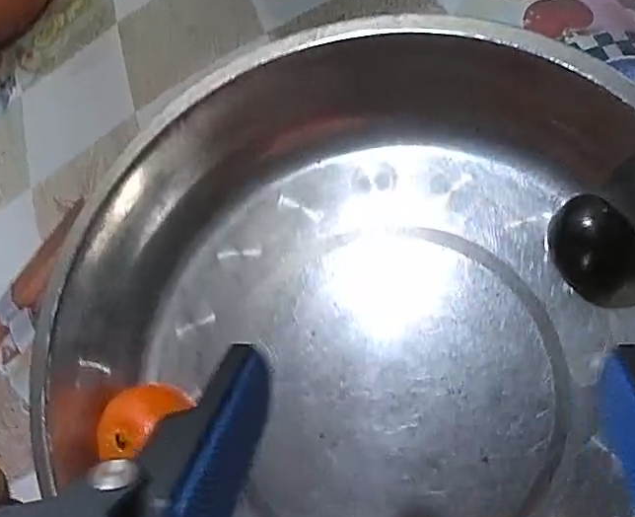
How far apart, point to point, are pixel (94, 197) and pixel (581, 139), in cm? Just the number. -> 16.5
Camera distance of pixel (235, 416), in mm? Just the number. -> 100
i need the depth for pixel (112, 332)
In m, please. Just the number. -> 0.211
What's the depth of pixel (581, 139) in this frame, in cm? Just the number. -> 16.8
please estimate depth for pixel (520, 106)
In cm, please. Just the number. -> 17.6
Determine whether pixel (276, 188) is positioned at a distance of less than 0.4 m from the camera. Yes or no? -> Yes.
